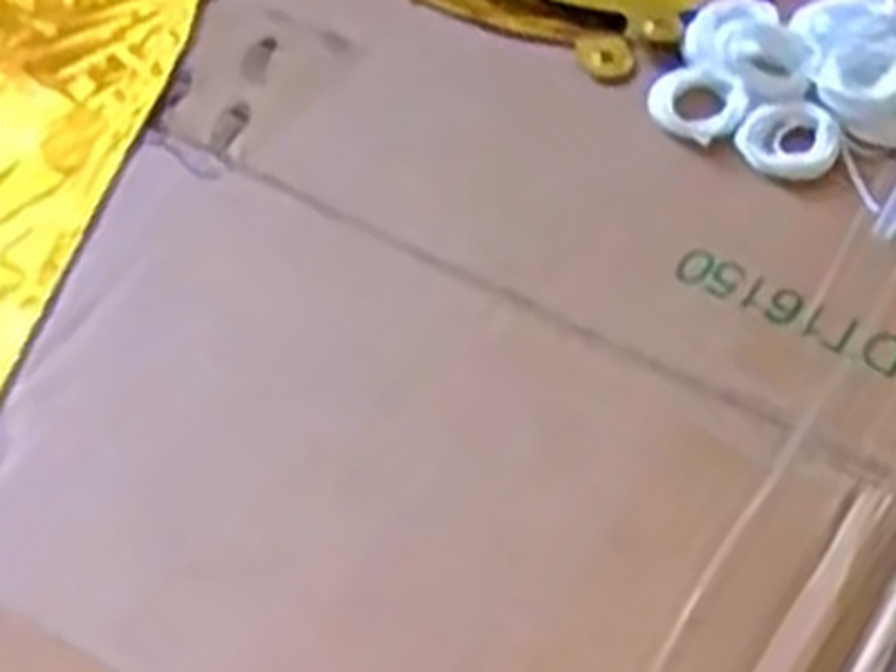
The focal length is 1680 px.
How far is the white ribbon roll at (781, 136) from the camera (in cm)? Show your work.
Edges: (733, 142), (843, 142)
Actual size ≈ 3.0 cm
Apparent size = 843 - 733 = 110 px
Depth = focal length · actual size / apparent size = 1680 · 3.0 / 110 = 45.8 cm
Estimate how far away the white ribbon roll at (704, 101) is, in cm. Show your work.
Edges: (646, 105), (749, 105)
Actual size ≈ 2.9 cm
Apparent size = 749 - 646 = 103 px
Depth = focal length · actual size / apparent size = 1680 · 2.9 / 103 = 47.3 cm
